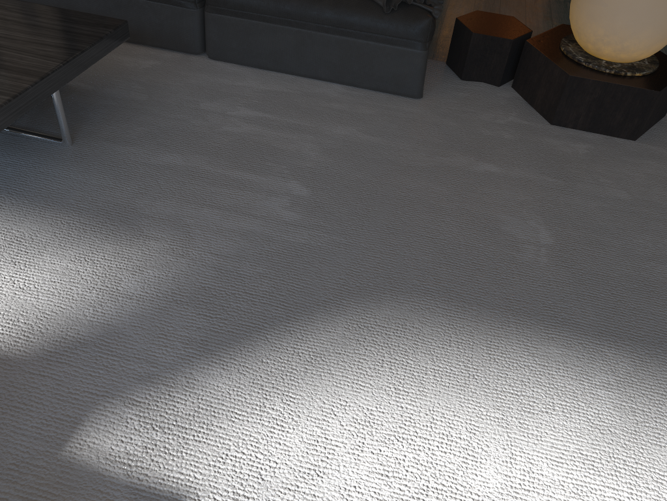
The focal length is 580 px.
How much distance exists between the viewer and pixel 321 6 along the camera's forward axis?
2.47 m

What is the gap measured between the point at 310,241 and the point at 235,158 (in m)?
0.52

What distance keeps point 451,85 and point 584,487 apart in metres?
1.96

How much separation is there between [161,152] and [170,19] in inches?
35.4

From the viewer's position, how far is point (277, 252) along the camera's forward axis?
5.81 ft

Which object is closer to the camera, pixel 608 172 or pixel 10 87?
pixel 10 87

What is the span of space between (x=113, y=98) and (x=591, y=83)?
197 cm

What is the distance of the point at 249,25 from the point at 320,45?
1.09ft

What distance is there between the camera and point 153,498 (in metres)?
1.19

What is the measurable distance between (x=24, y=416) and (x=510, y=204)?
162 centimetres

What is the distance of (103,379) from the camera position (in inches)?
54.5

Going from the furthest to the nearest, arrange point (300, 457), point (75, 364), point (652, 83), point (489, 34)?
point (489, 34)
point (652, 83)
point (75, 364)
point (300, 457)

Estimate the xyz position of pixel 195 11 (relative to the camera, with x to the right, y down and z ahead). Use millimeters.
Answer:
(-626, -1080, 2613)

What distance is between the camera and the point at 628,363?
5.11 feet

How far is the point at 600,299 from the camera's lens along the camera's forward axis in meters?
1.73

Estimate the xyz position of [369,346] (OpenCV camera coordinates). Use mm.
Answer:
(96, 253, 1529)

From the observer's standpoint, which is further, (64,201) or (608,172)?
(608,172)

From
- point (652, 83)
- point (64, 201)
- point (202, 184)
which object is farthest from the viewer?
point (652, 83)

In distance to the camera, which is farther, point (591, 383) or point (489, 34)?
point (489, 34)

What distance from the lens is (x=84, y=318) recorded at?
1.51m

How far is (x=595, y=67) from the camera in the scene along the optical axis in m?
2.44

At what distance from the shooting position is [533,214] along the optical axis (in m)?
2.02

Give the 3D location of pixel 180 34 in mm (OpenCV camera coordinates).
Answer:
(-711, -1005, 2689)
